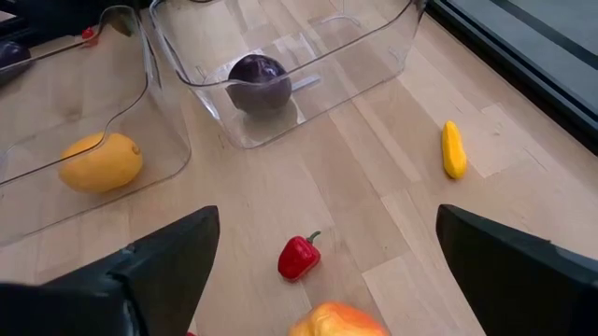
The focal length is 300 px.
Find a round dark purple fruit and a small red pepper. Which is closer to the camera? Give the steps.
Round dark purple fruit: pixel (260, 97), depth ≈ 28.3 cm
Small red pepper: pixel (300, 256), depth ≈ 24.4 cm
Depths: 24.4 < 28.3
Closer to the camera: small red pepper
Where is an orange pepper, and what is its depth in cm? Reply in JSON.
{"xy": [334, 320], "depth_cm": 18.4}
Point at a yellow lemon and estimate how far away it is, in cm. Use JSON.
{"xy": [105, 168], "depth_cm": 28.8}
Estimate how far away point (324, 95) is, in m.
0.327
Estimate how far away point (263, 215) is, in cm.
29.2
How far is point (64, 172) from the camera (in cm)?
28.3
